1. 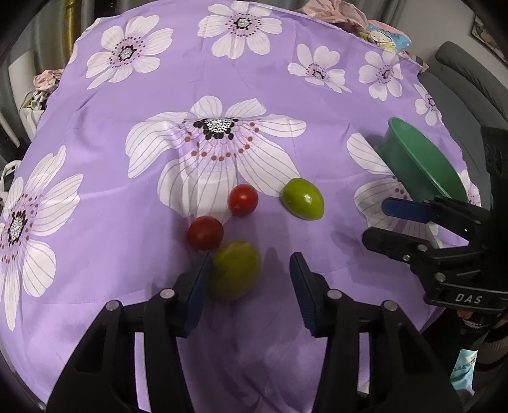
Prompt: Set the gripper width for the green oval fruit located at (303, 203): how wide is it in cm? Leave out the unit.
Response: 4.6

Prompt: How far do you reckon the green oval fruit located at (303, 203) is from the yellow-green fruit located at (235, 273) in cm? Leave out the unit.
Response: 8.9

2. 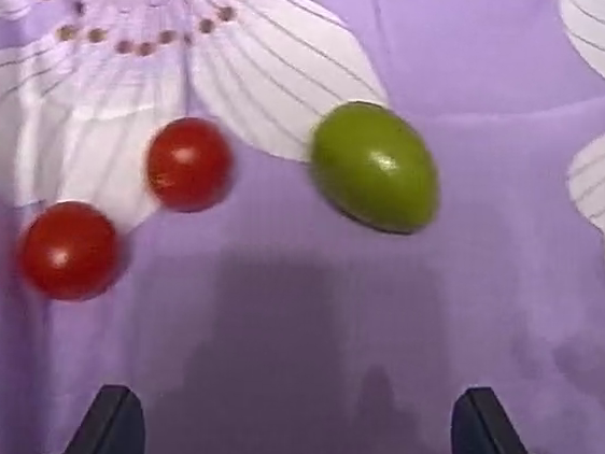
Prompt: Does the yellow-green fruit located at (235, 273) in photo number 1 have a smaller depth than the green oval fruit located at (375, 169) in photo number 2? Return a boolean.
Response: true

